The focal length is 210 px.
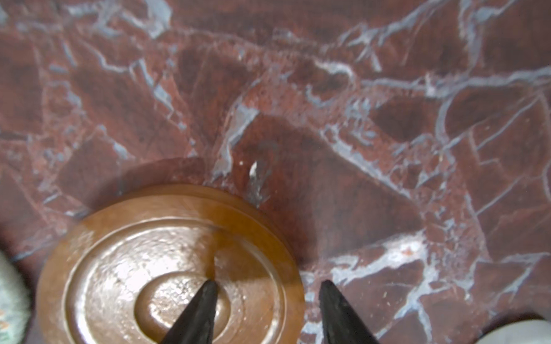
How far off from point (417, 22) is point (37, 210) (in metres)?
0.161

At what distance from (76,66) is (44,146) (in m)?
0.030

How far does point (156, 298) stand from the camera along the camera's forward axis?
0.279 ft

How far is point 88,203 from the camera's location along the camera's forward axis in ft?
0.265

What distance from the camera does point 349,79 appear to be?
3.26 inches

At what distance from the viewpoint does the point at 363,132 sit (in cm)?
9.0

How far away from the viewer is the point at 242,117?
0.264 feet

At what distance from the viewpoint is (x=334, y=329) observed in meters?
0.077

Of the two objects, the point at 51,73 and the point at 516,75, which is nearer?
the point at 51,73

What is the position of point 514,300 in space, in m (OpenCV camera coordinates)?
(0.141, 0.070, 0.133)

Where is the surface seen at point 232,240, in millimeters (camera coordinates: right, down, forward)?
(-17, 25, 81)

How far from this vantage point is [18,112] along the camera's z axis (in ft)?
0.225

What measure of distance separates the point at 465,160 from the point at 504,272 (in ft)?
0.243

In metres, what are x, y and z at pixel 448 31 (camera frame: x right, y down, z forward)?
(0.066, -0.050, 0.083)

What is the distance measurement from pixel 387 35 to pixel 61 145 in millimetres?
127

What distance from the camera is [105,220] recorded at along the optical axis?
0.073 m

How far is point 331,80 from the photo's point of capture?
0.269 feet

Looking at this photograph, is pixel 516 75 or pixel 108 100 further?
pixel 516 75

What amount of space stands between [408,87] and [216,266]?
10.3 cm

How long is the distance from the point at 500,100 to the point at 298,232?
3.99 inches
